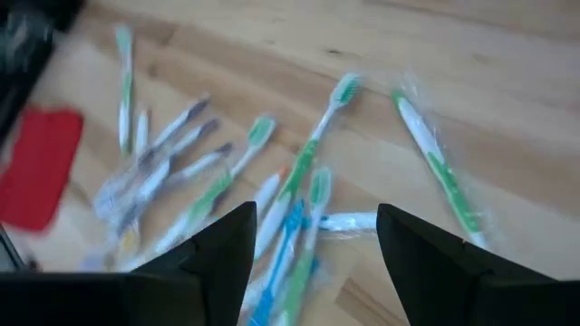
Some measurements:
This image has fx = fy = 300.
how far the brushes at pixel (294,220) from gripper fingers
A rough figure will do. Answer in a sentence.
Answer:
The gap is 6 in.
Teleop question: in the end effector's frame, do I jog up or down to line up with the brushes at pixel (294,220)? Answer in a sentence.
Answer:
It's down in the gripper's frame.
